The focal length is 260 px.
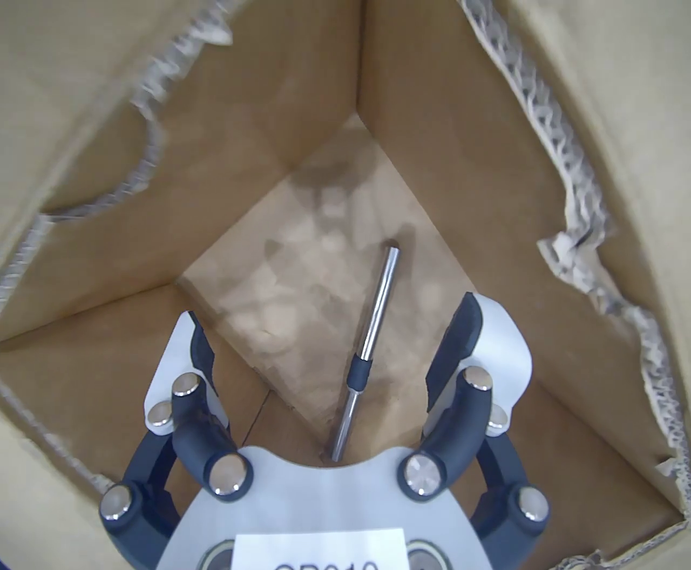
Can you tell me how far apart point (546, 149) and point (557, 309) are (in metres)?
0.089

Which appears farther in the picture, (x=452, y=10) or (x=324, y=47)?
(x=324, y=47)

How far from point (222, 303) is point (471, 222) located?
0.708 ft

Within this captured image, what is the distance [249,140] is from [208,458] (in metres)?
0.134

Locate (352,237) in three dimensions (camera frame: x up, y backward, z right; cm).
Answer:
(3.8, -22.4, 1.0)

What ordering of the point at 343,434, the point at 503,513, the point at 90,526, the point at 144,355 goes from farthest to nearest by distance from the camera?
the point at 343,434, the point at 144,355, the point at 90,526, the point at 503,513

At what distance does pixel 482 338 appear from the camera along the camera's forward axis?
0.080 metres

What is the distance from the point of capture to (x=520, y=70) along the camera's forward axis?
6.6cm

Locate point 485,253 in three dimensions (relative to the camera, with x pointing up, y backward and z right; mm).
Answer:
(19, -165, 93)

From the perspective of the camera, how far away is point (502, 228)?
12.7 cm

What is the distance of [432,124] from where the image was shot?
121 millimetres

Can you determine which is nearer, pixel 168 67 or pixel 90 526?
pixel 168 67

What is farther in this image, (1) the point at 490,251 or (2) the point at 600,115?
(1) the point at 490,251

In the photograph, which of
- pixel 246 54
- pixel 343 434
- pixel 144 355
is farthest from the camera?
pixel 343 434

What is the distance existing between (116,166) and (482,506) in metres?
0.156

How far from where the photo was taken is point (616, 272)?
83mm

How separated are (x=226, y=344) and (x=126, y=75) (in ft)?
0.734

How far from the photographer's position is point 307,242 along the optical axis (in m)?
0.226

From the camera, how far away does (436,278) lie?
232mm

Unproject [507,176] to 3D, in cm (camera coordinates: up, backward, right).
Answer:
(4.2, -9.9, 6.6)

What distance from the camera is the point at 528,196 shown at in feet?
0.312

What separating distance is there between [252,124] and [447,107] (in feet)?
0.285

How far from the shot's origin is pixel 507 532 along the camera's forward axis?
0.057 metres
